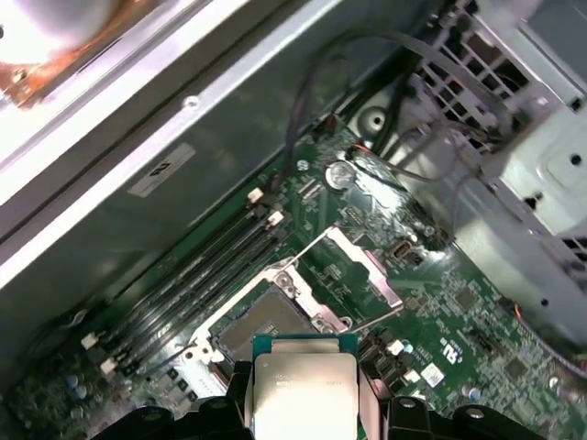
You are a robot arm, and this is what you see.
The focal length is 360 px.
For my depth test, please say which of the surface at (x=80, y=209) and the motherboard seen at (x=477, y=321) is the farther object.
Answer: motherboard seen at (x=477, y=321)
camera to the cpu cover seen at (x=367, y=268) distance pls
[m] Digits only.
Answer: 0.256
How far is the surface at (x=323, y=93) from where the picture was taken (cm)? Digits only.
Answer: 22.5
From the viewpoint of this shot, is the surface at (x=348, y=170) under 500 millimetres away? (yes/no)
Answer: yes
